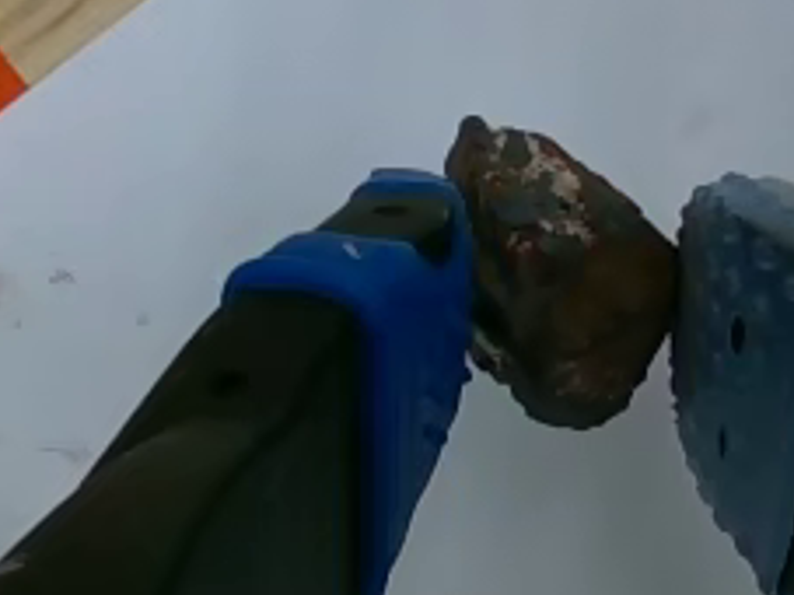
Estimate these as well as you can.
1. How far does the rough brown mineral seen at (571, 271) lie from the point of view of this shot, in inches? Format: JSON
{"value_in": 5.6}
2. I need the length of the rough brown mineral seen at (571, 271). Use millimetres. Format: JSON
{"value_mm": 31}
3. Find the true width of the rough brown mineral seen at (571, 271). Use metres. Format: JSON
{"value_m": 0.021}
